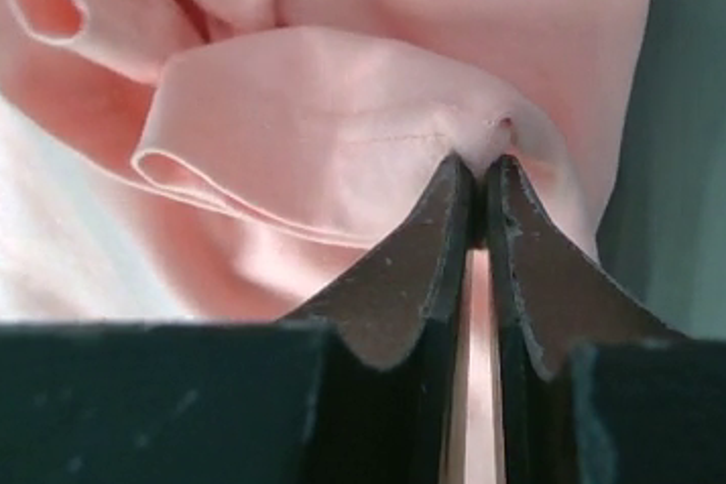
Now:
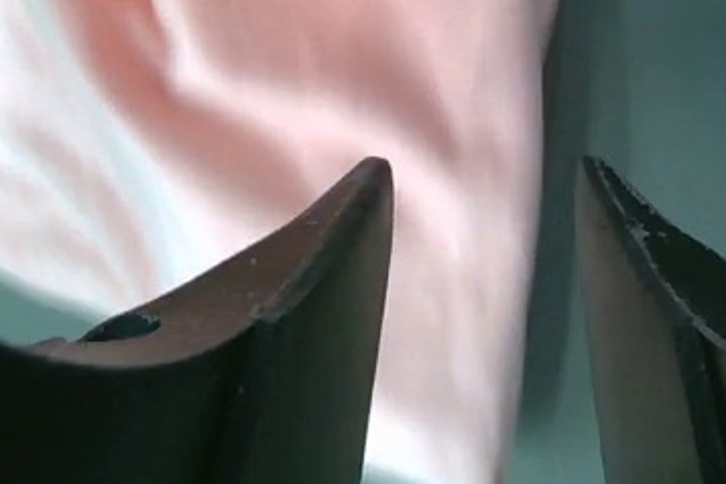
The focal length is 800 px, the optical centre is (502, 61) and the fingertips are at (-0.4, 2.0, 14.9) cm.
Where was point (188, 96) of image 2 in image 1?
[249, 276]
